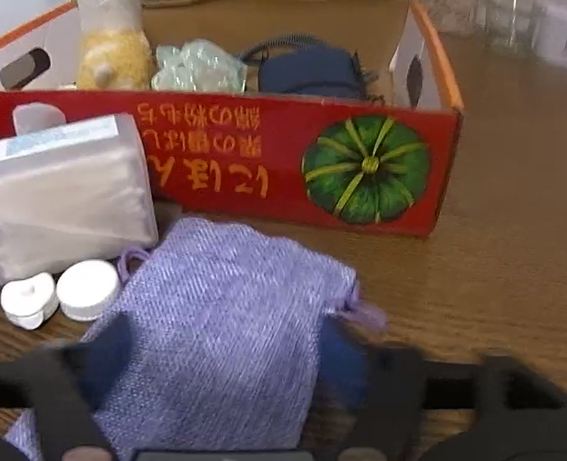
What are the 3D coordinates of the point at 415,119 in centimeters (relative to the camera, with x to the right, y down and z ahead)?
(5.7, -4.6, 19.1)

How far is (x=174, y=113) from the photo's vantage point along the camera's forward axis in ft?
0.68

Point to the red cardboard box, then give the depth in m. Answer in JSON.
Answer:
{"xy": [258, 160], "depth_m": 0.217}

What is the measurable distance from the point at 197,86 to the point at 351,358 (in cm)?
23.3

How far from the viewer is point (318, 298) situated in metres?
0.17

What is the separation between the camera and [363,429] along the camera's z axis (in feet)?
0.22

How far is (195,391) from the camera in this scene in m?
0.14

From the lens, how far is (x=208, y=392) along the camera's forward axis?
0.453 ft

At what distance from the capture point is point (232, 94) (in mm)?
197

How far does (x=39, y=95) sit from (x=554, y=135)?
0.37 meters

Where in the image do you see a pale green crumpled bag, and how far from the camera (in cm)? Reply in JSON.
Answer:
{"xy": [198, 65], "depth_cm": 28.4}

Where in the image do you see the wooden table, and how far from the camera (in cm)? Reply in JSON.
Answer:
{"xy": [541, 292], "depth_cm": 20.6}

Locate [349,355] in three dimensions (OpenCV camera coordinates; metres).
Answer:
(0.015, 0.028, 0.102)

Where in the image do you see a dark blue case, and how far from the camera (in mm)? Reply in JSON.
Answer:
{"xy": [311, 75], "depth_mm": 285}

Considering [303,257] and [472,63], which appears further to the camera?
[472,63]

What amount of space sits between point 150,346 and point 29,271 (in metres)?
0.09

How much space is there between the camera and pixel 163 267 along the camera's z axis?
17.9cm

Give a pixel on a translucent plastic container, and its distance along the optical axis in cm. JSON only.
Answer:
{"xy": [56, 198], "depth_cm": 18.1}

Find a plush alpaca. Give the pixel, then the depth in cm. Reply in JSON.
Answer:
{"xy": [110, 34], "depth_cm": 31.8}

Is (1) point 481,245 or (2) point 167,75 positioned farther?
(2) point 167,75

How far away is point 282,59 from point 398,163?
15.2 cm

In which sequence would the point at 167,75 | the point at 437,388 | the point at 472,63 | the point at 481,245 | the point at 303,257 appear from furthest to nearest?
1. the point at 472,63
2. the point at 167,75
3. the point at 481,245
4. the point at 303,257
5. the point at 437,388

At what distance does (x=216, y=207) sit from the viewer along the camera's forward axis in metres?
0.24
